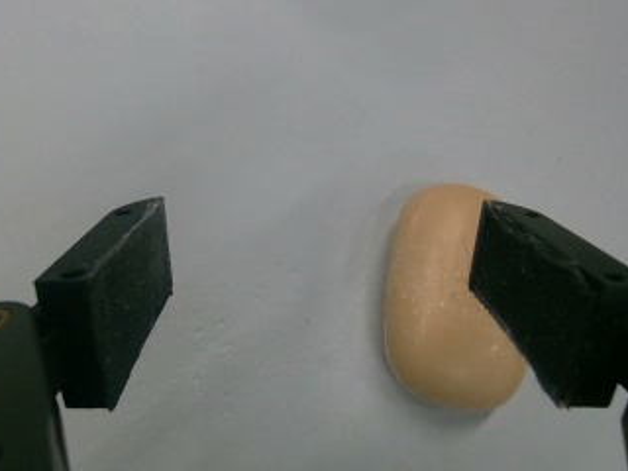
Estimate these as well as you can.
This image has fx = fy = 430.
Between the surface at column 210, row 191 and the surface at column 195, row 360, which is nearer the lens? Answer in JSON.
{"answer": "surface at column 195, row 360"}
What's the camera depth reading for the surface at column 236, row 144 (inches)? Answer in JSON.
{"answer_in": 8}
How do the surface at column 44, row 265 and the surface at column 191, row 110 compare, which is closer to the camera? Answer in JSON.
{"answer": "surface at column 44, row 265"}
